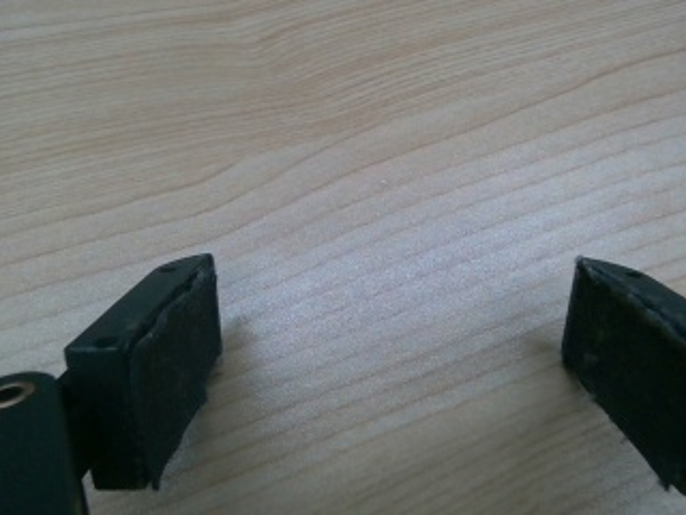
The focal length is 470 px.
[request] Depth to point <419, 284>, please. A rough figure will do.
[reply] 12 centimeters
[request] Seen from the camera, which is farther off, point <657, 80> or point <509, 271>?
[reply] Point <657, 80>
[request] How far are point <644, 241> and point <509, 271> from each other? A rough figure will do.
[reply] 4 centimeters
[request] Is it the case that point <82, 224> is closer to the camera than point <123, 95>? Reply YES or NO.
[reply] YES
[request] Estimate depth: point <275, 189>. A rough figure will do.
[reply] 13 centimeters
[request] What is the direct line distance between point <123, 95> and point <657, 80>? A rough figure will do.
[reply] 17 centimeters
